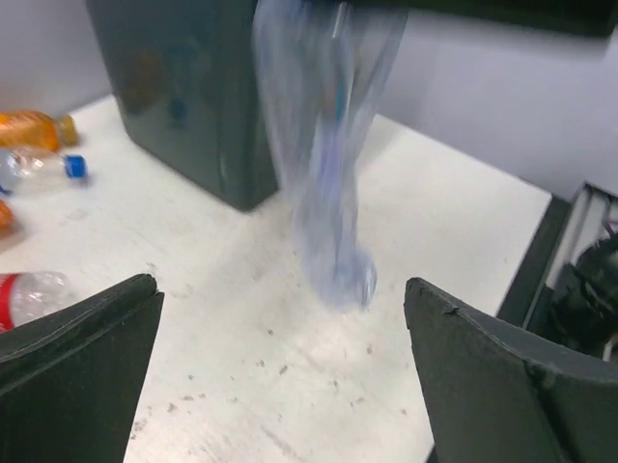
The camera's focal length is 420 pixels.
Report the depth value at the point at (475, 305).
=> about 51.3 cm
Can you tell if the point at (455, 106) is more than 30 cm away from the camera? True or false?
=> true
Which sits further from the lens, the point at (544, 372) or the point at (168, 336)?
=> the point at (168, 336)
